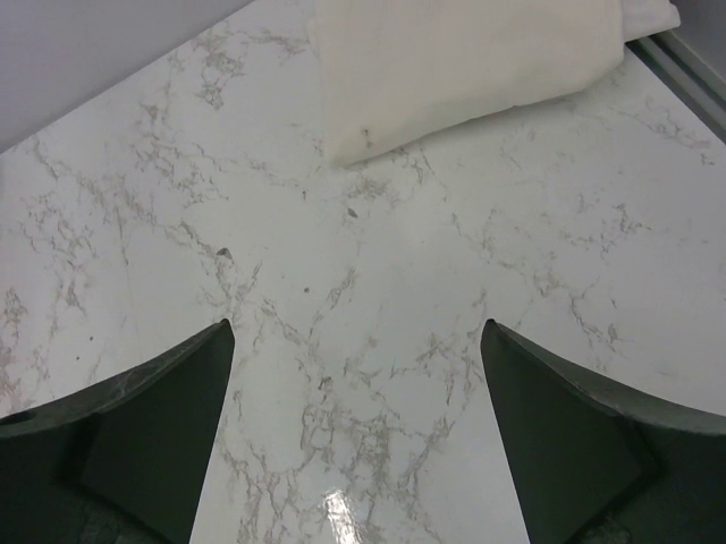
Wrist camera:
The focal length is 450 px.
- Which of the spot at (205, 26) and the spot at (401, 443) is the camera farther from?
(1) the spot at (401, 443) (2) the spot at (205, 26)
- 2
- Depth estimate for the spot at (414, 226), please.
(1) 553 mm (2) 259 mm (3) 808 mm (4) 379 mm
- 4
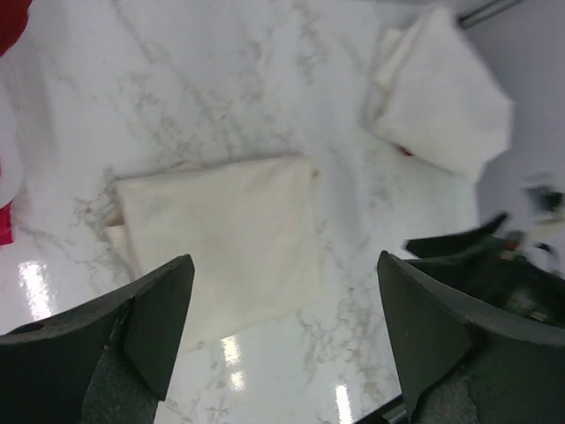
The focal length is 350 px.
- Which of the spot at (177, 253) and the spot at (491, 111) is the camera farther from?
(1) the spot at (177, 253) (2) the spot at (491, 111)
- 2
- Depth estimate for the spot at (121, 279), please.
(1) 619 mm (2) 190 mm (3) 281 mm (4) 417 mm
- 4
